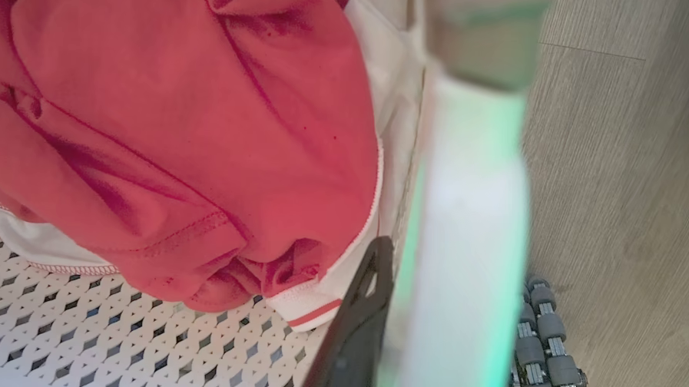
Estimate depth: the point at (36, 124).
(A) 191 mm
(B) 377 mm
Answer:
(A)
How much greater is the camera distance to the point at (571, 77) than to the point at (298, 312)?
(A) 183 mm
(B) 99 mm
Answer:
(B)
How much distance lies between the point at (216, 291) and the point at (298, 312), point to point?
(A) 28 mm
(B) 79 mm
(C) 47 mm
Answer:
(C)
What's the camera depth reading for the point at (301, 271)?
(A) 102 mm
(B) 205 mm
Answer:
(B)
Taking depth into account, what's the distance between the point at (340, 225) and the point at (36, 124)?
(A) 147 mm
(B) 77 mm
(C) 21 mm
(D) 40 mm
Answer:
(A)
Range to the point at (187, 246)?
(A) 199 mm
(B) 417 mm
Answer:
(A)
